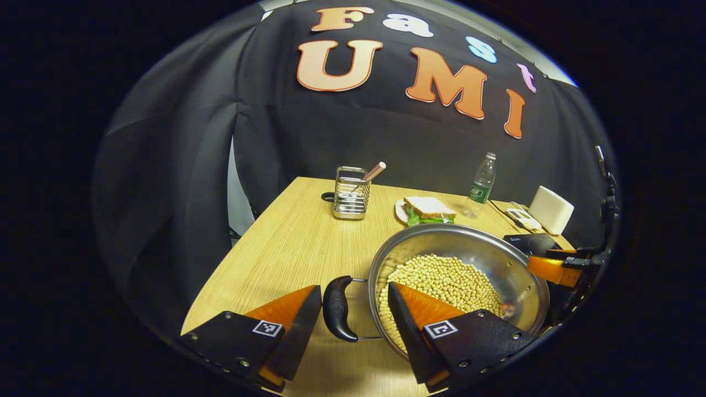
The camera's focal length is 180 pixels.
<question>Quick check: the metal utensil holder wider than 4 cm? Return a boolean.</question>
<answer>True</answer>
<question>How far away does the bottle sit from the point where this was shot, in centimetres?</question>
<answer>Approx. 38.6 cm.</answer>
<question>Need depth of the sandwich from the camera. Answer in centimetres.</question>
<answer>Approx. 36.0 cm.</answer>
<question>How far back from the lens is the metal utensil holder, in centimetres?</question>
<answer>Approx. 36.1 cm.</answer>
